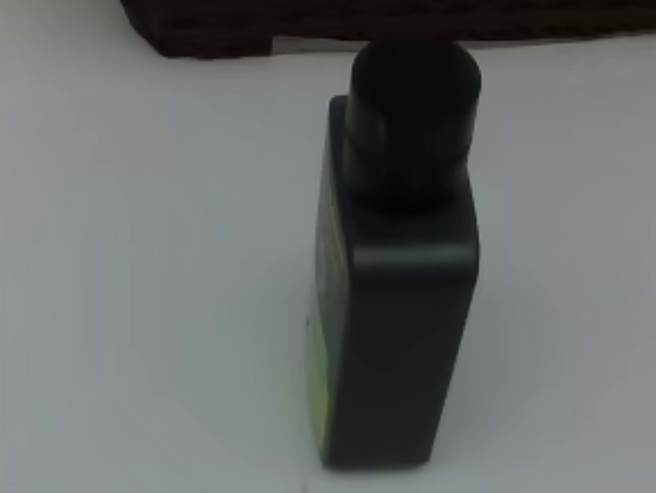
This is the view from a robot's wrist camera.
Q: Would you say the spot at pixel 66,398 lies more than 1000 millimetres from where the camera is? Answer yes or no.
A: No.
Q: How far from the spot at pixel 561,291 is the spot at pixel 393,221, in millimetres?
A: 159 millimetres.
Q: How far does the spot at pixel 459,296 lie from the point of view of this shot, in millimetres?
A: 331 millimetres.
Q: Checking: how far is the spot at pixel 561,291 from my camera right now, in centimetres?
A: 47 centimetres.
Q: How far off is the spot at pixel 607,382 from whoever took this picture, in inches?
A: 17 inches.
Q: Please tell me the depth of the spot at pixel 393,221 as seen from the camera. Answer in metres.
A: 0.32 metres.
